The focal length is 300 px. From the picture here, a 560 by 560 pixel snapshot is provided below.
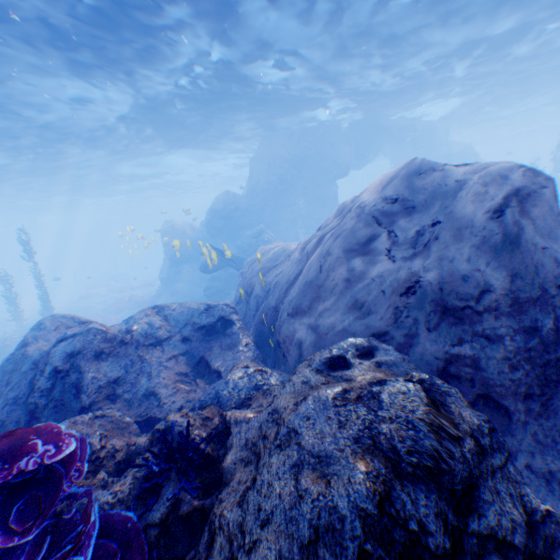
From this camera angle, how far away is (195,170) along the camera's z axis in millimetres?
36339

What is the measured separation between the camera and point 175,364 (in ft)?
18.5

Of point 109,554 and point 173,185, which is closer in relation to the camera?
point 109,554

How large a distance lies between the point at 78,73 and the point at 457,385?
57.4 ft

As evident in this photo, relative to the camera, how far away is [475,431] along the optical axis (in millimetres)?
1935

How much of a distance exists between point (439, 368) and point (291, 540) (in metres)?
2.35

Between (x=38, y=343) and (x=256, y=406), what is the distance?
595 cm

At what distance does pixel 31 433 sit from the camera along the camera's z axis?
97.9 inches

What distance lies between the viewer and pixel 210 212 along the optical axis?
1013 inches

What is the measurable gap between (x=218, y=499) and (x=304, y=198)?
27551 millimetres

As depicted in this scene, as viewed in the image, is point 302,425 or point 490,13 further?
point 490,13

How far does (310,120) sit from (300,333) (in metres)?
24.5

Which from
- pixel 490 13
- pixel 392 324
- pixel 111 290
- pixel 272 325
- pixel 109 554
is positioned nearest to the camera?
pixel 109 554

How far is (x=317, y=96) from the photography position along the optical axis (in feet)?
65.8

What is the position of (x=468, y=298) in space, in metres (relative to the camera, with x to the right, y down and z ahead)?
(2.00, 0.20, 3.23)

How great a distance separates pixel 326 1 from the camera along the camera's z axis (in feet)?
36.6

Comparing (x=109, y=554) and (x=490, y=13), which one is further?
(x=490, y=13)

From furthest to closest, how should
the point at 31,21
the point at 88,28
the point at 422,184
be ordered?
the point at 88,28, the point at 31,21, the point at 422,184

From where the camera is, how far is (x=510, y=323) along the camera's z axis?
3030mm

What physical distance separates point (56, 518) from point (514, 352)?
419cm

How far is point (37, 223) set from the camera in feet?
199

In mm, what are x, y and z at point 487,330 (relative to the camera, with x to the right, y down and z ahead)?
(2089, 507, 3081)

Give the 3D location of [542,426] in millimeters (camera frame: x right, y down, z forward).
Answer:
(2527, 1414, 2956)
